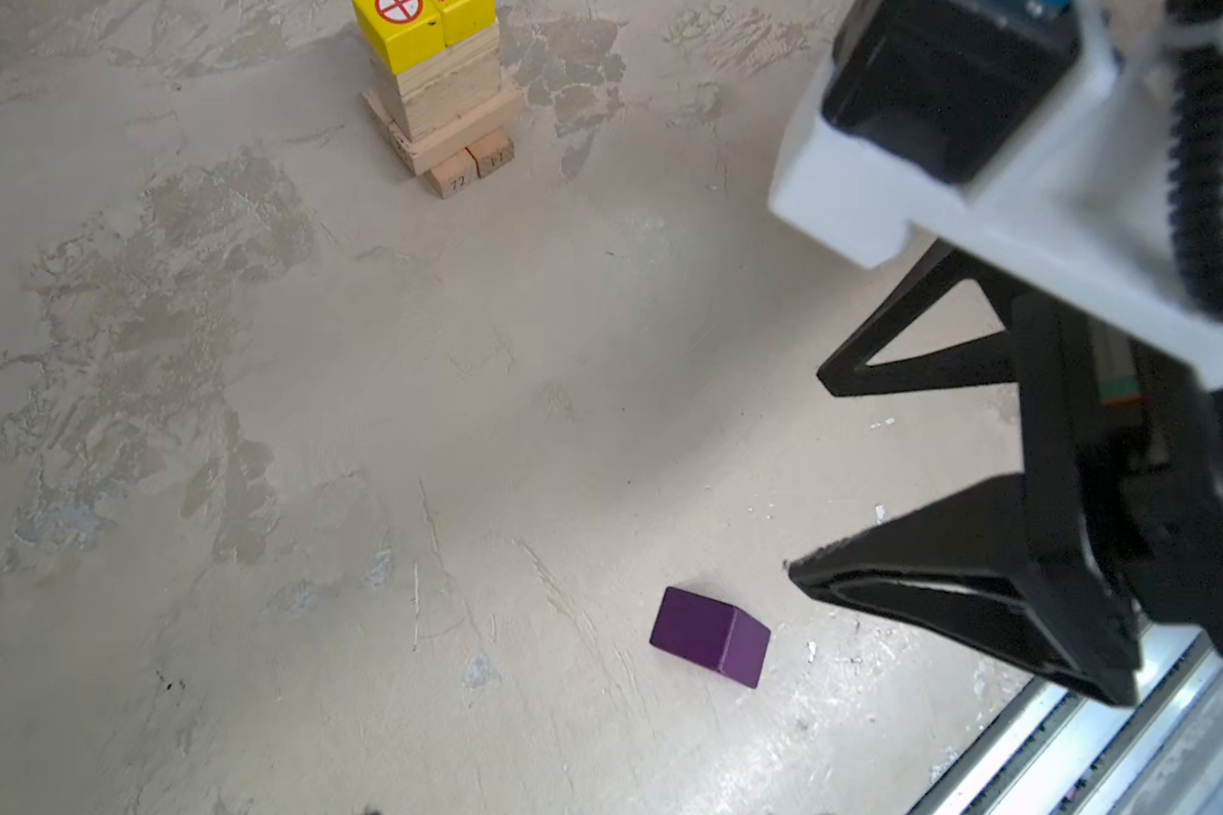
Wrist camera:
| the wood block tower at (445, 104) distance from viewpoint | 325 millimeters |
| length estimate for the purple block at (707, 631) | 55 millimeters |
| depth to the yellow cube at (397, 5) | 276 millimeters |
